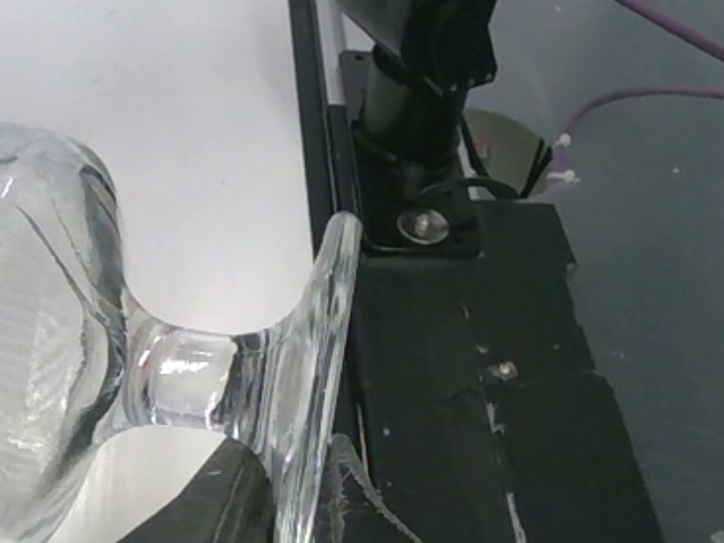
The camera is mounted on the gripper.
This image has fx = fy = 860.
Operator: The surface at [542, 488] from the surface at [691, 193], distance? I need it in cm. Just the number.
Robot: 27.1
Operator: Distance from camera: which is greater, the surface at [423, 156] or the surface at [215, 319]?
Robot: surface at [423, 156]
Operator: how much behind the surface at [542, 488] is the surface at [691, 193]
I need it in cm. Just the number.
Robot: 18.1
